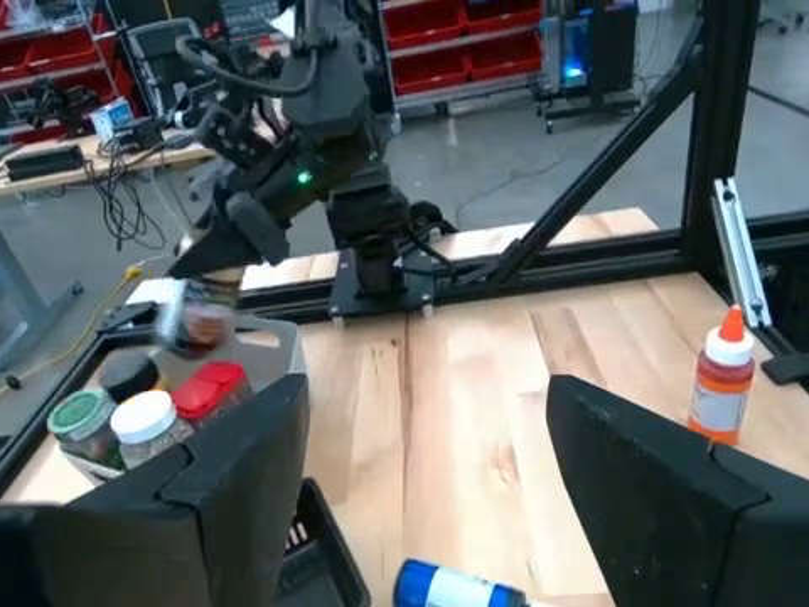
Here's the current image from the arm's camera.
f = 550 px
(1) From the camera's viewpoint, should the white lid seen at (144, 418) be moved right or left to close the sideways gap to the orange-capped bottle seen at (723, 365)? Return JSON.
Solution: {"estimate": "right"}
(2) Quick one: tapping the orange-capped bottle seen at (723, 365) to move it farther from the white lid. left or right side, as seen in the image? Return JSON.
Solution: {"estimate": "left"}
